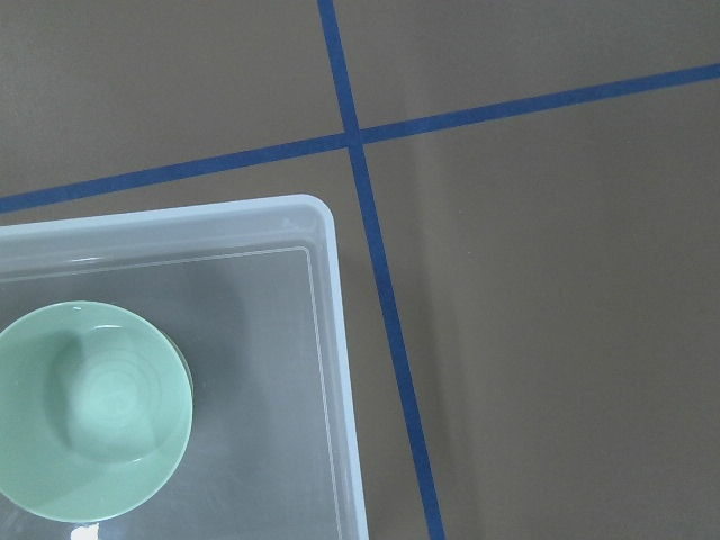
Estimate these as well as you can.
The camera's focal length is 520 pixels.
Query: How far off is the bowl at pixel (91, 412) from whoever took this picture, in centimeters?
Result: 32.2 centimetres.
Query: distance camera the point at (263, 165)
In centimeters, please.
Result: 33.7 centimetres.
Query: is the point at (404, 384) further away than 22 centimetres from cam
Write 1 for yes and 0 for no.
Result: 1
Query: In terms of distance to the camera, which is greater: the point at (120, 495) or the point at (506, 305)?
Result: The point at (506, 305).
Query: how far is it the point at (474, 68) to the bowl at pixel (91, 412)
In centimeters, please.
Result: 32.8 centimetres.
